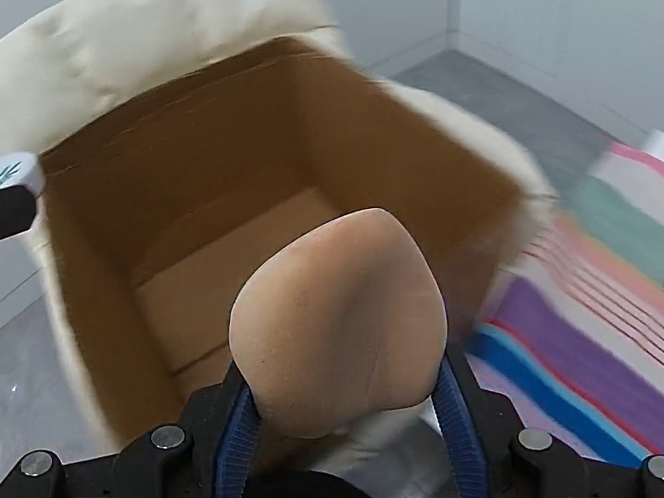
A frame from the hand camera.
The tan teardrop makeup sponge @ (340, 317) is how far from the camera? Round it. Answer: 10 cm.
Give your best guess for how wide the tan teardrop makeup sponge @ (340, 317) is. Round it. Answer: 5 cm.
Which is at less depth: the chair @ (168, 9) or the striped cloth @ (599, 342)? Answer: The striped cloth.
